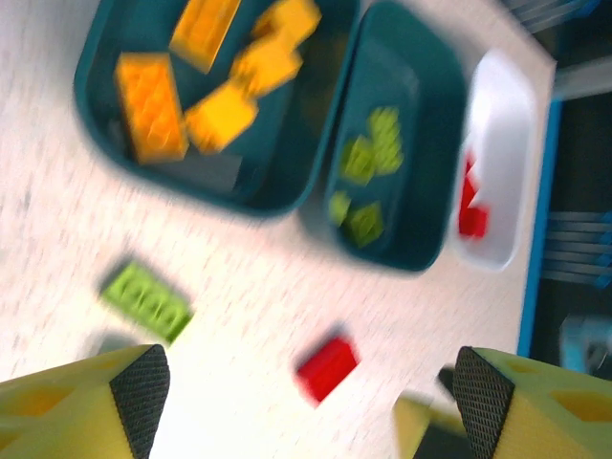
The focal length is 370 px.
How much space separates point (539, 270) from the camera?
0.688 metres

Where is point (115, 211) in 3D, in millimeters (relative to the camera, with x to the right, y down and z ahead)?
(-136, -12, 263)

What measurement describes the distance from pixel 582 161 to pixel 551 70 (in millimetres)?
174

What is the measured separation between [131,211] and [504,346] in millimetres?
608

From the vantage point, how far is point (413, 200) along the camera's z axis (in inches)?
16.43

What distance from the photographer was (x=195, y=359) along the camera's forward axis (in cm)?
30.3

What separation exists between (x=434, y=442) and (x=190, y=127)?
260 mm

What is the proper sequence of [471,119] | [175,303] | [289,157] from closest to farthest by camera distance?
[175,303], [289,157], [471,119]

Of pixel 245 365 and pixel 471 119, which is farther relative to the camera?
pixel 471 119

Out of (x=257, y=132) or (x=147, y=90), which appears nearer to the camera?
(x=147, y=90)

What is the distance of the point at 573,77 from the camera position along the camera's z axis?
676mm

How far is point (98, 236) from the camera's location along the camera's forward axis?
0.845ft

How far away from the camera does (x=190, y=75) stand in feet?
0.941

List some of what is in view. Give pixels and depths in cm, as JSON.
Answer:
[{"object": "white tray", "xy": [502, 116], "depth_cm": 51.3}]

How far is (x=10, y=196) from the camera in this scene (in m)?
0.228

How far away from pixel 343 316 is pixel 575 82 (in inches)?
25.33

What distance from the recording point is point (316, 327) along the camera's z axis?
1.233 ft

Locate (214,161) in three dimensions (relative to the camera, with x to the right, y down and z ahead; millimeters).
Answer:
(-74, -55, 301)
